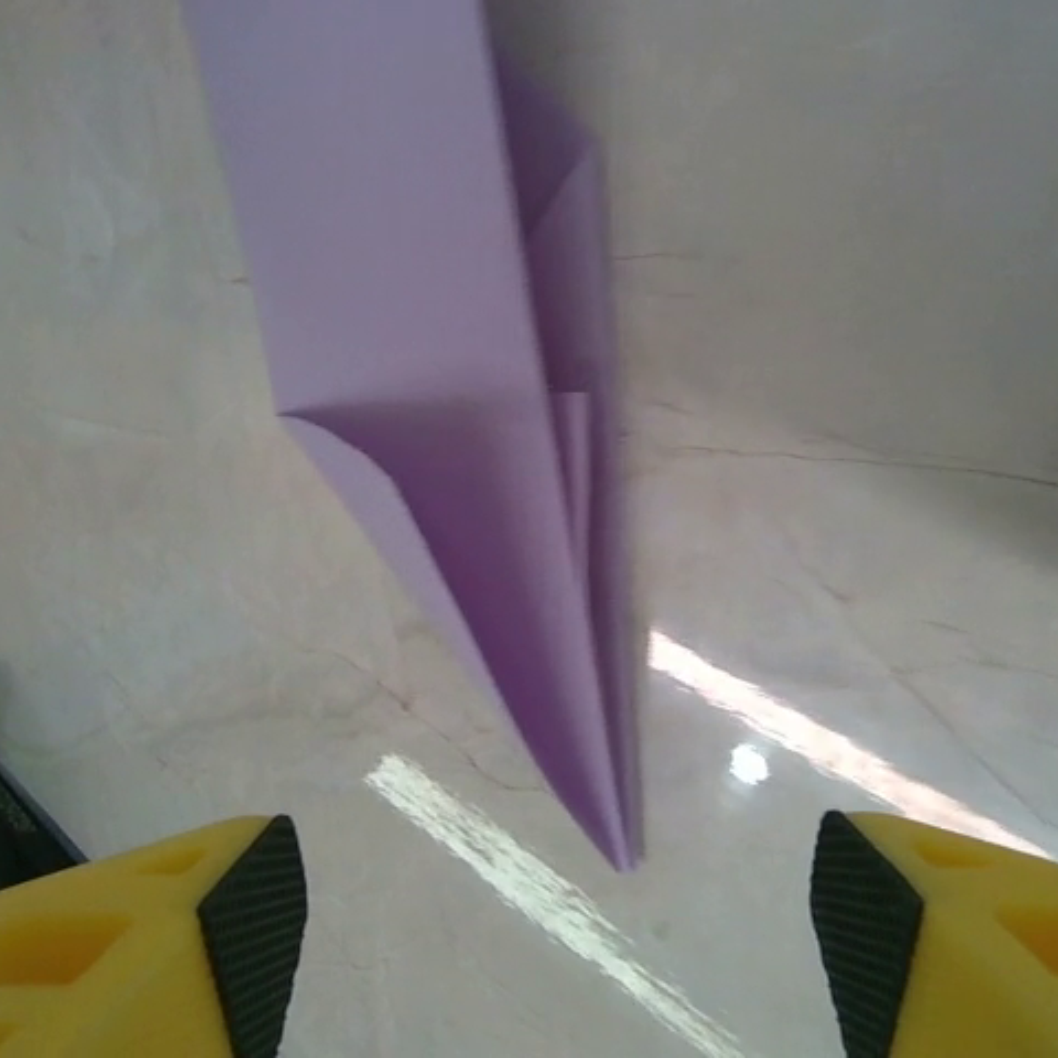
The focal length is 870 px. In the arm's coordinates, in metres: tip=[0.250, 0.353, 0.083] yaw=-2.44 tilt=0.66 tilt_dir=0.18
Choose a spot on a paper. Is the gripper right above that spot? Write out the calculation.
Paper: at (417, 192)
Going straight down, the gripper lands at: (787, 679)
Error right in the picture ≈ -0.077 m
Error up in the picture ≈ 0.093 m
Picture right, in the arm's axes = (cos(yaw), sin(yaw)) = (cos(-2.44), sin(-2.44)) = (-0.764, -0.645)
Picture up, in the arm's axes = (-sin(yaw), cos(yaw)) = (0.645, -0.764)
Move = error right × picture right + error up × picture up = -0.077 × (-0.764, -0.645) + 0.093 × (0.645, -0.764) = (0.119, -0.021) m
Goal = tip + move = (0.250, 0.353) + (0.119, -0.021) = (0.369, 0.332) m
Distance to move = √(0.119² + (-0.021)²) = 0.121 m
Lined up (within 0.02 m)? 0.121 ≥ 0.02, so no
